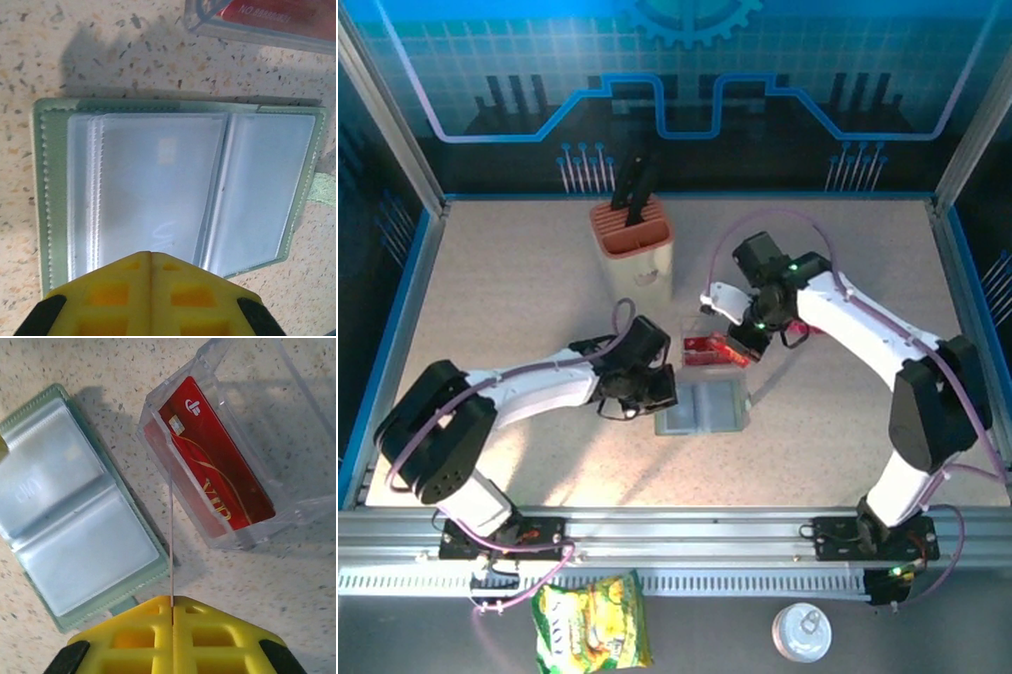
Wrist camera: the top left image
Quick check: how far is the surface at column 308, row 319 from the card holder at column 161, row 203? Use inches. approximately 9.6 inches
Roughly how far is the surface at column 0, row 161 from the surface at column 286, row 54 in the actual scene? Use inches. approximately 5.4 inches
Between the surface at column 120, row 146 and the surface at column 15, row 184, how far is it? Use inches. approximately 1.6 inches
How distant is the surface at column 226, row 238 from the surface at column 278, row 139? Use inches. approximately 2.3 inches
